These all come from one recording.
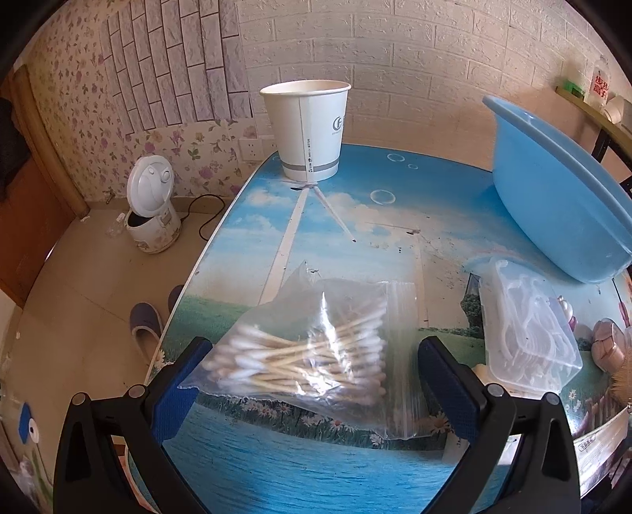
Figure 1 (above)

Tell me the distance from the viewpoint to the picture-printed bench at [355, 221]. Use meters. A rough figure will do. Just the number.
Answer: 0.17
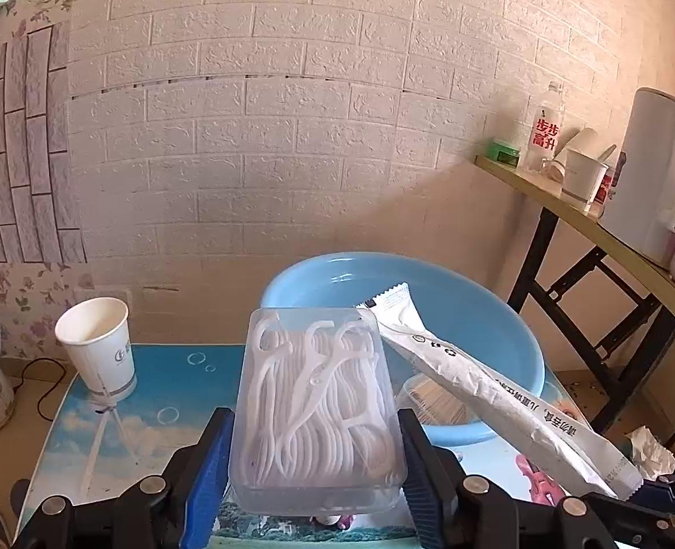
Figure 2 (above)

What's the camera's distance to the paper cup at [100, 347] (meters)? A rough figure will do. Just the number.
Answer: 0.24
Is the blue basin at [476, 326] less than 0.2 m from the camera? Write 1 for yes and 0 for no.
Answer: 0
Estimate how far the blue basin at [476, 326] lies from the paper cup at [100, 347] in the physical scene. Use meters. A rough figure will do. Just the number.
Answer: 0.37
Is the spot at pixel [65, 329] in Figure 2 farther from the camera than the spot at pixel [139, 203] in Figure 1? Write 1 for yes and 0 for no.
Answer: 0
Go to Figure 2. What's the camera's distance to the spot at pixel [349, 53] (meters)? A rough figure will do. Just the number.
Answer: 0.59
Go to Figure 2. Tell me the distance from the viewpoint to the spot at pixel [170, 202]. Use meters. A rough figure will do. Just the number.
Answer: 0.69
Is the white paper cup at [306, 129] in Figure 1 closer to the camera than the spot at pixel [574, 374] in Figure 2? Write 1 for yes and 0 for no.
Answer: 1
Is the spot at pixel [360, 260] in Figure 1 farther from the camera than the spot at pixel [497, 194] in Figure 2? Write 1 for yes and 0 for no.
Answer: 0
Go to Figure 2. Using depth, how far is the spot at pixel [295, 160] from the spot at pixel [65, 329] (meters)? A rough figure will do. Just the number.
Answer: 0.54
